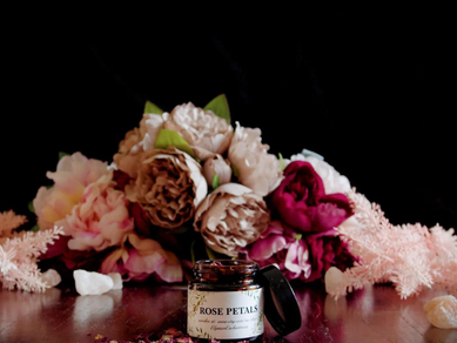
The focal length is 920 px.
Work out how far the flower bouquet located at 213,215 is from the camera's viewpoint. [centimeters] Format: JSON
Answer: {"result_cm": 97.0}
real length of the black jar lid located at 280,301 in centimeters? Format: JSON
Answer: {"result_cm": 5.7}
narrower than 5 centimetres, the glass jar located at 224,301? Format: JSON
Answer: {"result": false}
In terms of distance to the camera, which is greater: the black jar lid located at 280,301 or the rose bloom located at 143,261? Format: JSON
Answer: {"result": "rose bloom"}
